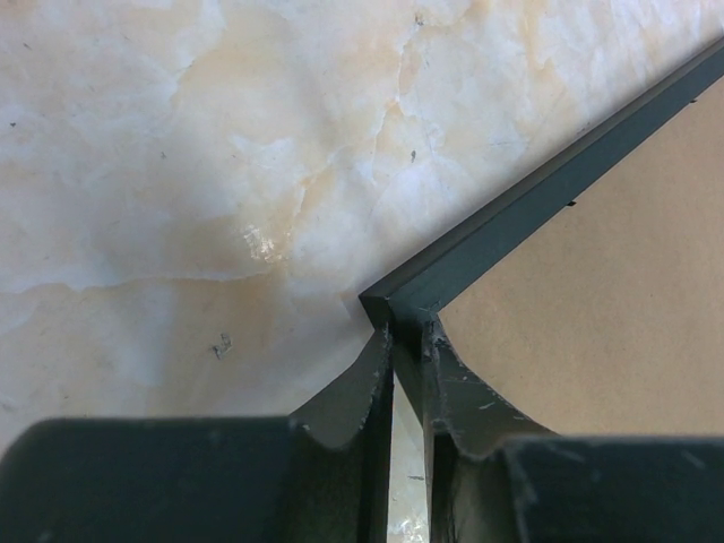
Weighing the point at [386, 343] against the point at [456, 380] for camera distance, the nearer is the point at [456, 380].
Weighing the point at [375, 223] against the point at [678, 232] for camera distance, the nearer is the point at [375, 223].
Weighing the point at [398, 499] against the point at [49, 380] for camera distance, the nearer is the point at [49, 380].
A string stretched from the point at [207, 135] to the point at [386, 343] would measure 2.9 in.
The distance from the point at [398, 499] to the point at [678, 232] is 8.3 in.
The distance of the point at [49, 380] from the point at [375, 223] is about 3.7 in.
